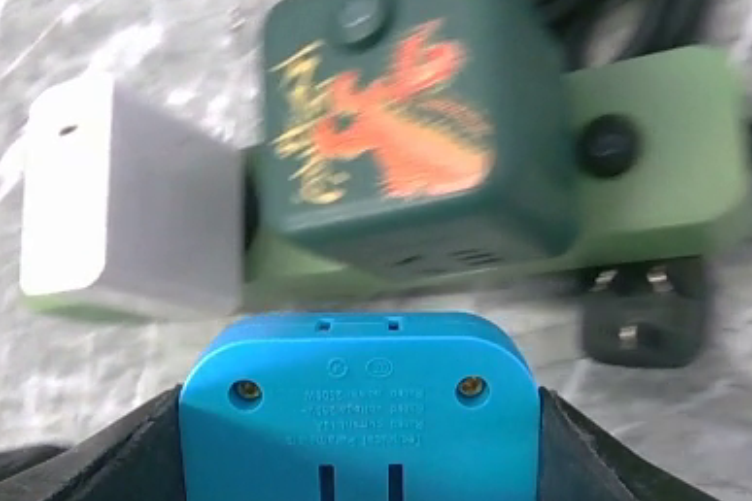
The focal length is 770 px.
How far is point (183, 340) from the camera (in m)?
0.298
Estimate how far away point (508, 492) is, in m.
0.139
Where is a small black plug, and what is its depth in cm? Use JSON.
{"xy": [644, 321], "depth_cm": 21.1}
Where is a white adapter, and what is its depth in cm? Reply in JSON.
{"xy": [121, 212], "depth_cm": 19.0}
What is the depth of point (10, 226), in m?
0.334
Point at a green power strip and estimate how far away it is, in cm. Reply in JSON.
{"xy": [659, 146], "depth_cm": 18.5}
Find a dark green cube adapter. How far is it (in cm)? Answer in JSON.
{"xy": [401, 117], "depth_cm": 14.8}
